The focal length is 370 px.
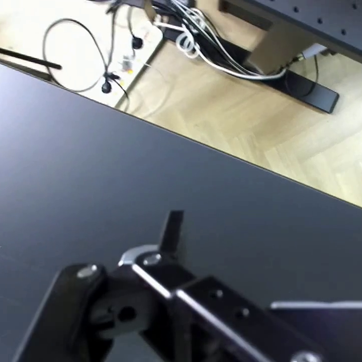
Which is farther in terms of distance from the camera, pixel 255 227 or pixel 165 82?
pixel 165 82

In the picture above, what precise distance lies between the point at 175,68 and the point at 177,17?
0.164 meters

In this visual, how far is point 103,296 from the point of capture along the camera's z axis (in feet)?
0.344

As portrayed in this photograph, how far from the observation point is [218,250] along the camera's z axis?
51.6cm

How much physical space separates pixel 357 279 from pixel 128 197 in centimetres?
34.7

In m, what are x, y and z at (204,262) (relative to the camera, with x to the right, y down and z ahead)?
(0.033, 0.115, 0.519)

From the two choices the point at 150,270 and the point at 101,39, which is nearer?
the point at 150,270

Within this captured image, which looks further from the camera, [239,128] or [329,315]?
[239,128]

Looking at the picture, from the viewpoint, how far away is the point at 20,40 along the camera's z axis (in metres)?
1.292

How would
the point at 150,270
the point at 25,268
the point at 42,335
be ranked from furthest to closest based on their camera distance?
the point at 25,268 > the point at 150,270 > the point at 42,335

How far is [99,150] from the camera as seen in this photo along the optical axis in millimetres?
501

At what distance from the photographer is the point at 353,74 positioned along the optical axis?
125.0 cm

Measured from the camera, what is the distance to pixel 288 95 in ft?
4.033

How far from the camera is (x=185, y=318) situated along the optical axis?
0.092 m

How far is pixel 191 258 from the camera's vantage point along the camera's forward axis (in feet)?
1.704

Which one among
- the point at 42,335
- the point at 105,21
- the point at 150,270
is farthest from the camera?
the point at 105,21

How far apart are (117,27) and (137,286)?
1.274m

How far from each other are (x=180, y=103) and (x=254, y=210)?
0.852 meters

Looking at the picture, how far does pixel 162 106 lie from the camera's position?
1298 millimetres

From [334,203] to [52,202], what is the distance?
1.271 ft

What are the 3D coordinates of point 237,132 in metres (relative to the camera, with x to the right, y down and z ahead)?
(0.202, -0.171, 1.297)

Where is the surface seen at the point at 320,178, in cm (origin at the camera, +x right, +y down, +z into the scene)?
(51.0, -0.8, 130.5)

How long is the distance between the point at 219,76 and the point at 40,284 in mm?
950
